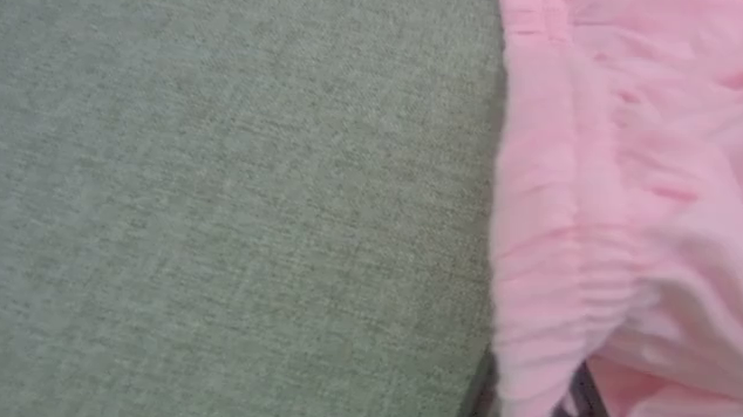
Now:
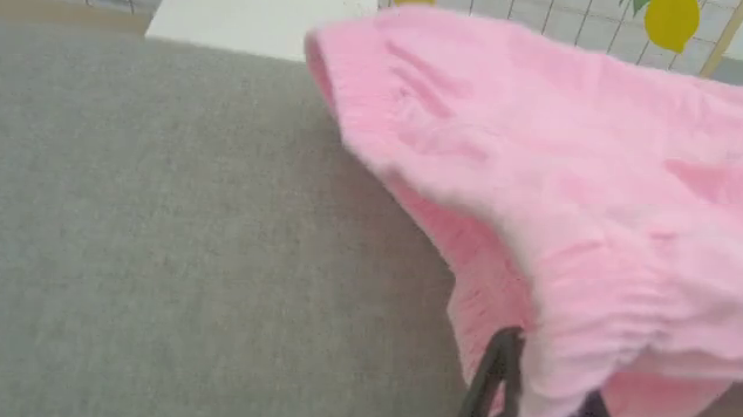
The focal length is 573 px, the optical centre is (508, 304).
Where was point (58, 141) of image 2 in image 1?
out of view
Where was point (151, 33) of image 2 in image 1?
out of view
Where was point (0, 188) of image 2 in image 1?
out of view
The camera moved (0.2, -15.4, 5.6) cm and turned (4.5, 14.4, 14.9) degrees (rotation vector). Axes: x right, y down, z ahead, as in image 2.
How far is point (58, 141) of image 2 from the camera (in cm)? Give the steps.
In image 1: out of view, so can't triangulate
Depth by eye ≈ 19.0 cm
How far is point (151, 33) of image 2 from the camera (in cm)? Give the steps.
In image 1: out of view, so can't triangulate
Depth by eye ≈ 56.2 cm
